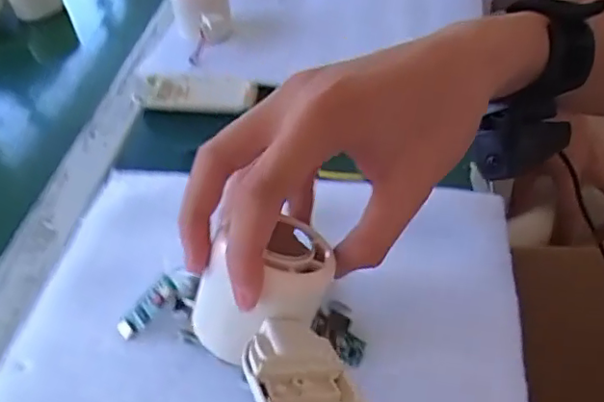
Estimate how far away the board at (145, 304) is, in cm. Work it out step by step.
Opposite edges: (120, 336), (174, 282)
Real size ≈ 4.2 cm
Size in pixels = √((174 − 120)² + (336 − 282)²) = 76 px
Focal length ≈ 580 px
Distance from the camera = focal length × real size / size in pixels = 580 × 4.2 / 76 = 32.1 cm
